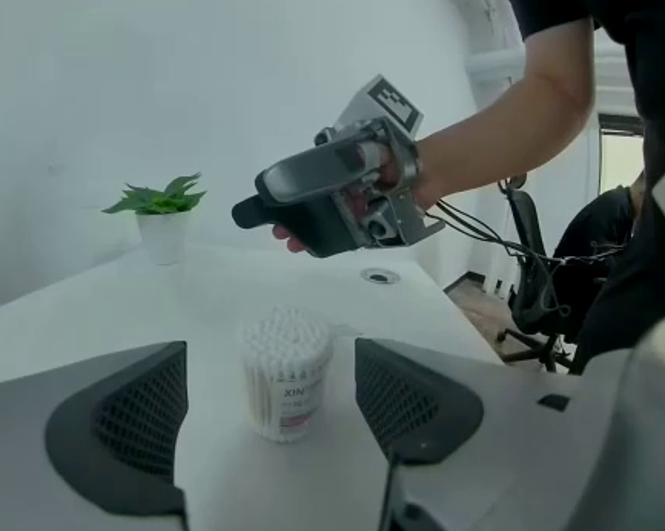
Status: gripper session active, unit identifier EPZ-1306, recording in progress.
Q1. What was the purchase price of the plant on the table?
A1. The photo cannot show its price.

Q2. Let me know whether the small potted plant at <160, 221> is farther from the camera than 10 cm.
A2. yes

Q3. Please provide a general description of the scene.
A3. A white table stands against a pale wall, with objects resting on it and two dark gripper fingers in the foreground. Between the fingers is a clear container of cotton swabs, and a green plant in a white pot stands farther back. On the right, a person in dark clothing holds a grey and black handheld device bearing a black-and-white marker.

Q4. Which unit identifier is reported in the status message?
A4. EPZ-1306

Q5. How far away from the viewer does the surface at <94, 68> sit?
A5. 22.2 cm

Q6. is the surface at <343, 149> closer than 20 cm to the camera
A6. yes

